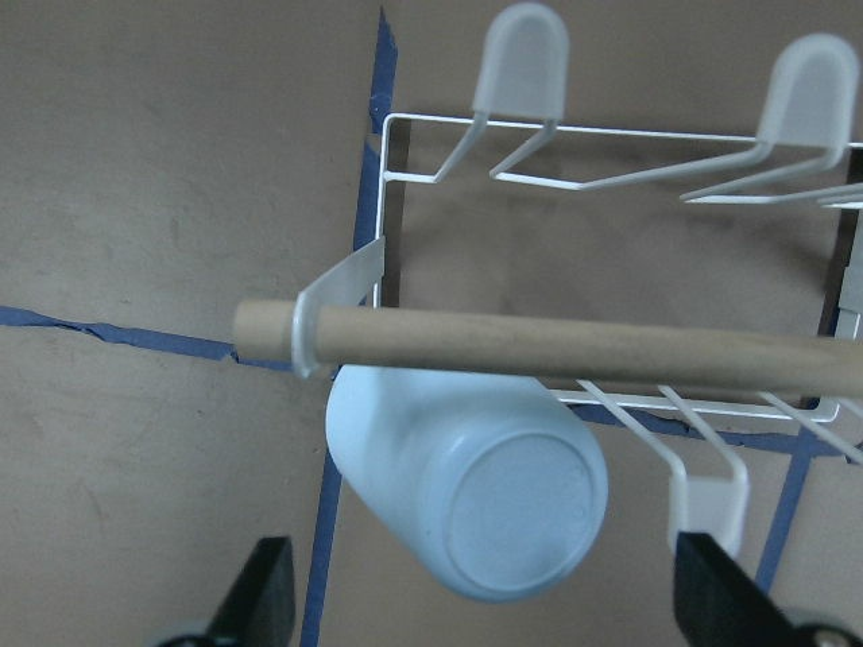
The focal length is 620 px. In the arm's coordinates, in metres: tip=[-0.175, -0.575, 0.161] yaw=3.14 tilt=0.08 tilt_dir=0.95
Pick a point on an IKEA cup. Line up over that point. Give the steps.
IKEA cup: at (472, 499)
Spot straight below the gripper: (481, 553)
Error right in the picture ≈ -0.002 m
Error up in the picture ≈ 0.015 m
Picture right, in the arm's axes = (cos(yaw), sin(yaw)) = (cos(3.14), sin(3.14)) = (-1.000, 0.002)
Picture up, in the arm's axes = (-sin(yaw), cos(yaw)) = (-0.002, -1.000)
Move = error right × picture right + error up × picture up = -0.002 × (-1.000, 0.002) + 0.015 × (-0.002, -1.000) = (0.002, -0.015) m
Goal = tip + move = (-0.175, -0.575) + (0.002, -0.015) = (-0.173, -0.590) m
Distance to move = √(0.002² + (-0.015)²) = 0.015 m
Lined up already (within 0.02 m)? 0.015 < 0.02, so yes
